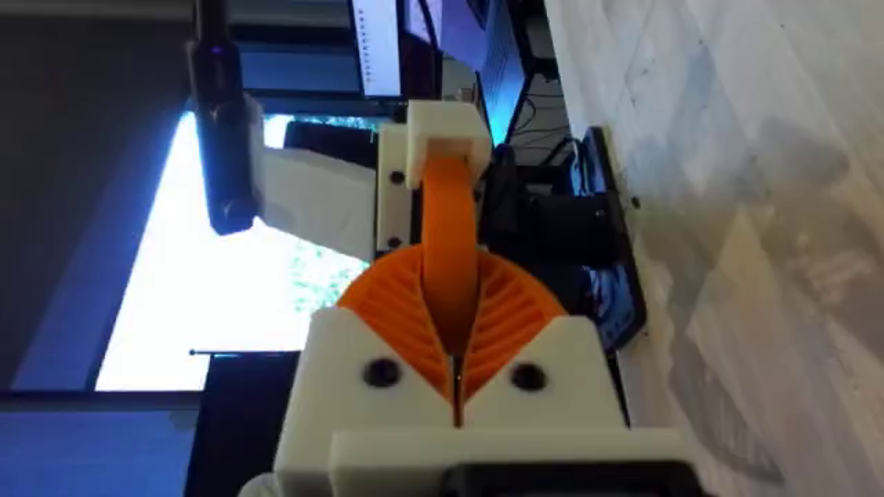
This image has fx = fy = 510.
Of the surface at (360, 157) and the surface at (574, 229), the surface at (574, 229) is lower.
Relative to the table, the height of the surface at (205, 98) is 11.8 inches.
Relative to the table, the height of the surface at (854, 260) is 0.0 inches.
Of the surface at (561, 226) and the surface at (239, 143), the surface at (239, 143) is higher.
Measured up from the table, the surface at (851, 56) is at 0.0 inches.
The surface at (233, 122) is 11.2 inches above the table.
